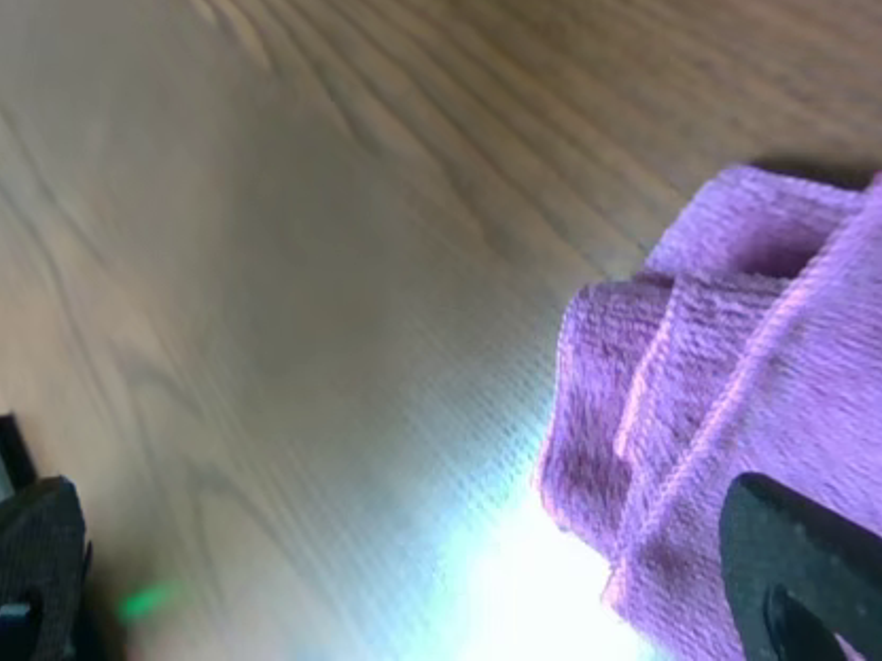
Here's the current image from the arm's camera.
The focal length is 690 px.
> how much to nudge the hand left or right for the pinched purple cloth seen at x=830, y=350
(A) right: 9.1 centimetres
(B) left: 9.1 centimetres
A
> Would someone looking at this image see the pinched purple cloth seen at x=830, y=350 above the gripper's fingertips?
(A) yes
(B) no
A
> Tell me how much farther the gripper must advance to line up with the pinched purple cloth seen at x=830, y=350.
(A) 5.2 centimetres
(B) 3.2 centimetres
A
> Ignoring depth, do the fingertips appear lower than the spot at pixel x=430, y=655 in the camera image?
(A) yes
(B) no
B
